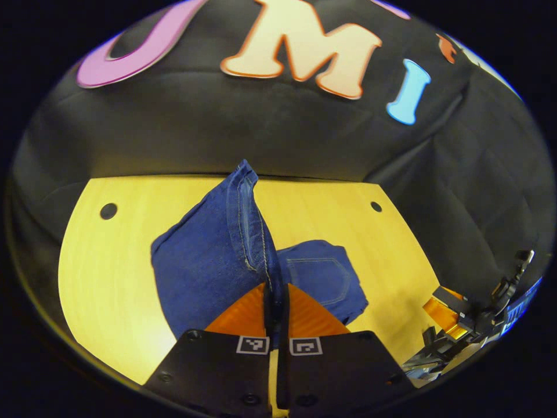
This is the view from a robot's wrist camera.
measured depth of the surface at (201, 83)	227 millimeters
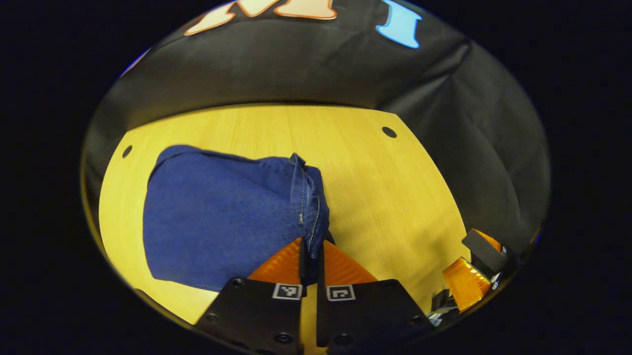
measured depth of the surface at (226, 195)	188 millimeters
